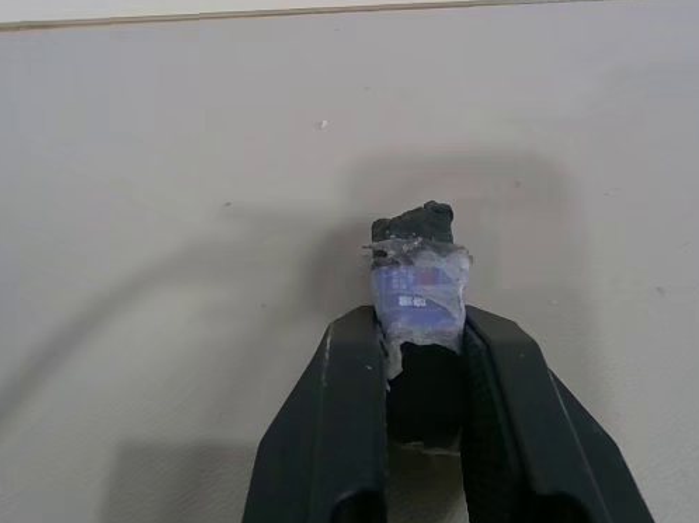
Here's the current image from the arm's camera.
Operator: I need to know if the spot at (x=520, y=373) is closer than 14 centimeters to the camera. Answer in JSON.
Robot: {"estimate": true}
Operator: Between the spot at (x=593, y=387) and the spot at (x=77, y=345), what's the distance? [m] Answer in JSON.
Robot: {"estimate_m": 0.10}
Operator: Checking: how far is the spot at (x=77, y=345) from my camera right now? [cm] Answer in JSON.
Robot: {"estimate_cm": 12}
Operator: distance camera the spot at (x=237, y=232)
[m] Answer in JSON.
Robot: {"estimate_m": 0.13}
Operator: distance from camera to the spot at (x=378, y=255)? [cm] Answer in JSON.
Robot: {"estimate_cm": 9}
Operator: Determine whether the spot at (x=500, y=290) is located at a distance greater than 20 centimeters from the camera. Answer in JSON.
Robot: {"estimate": false}
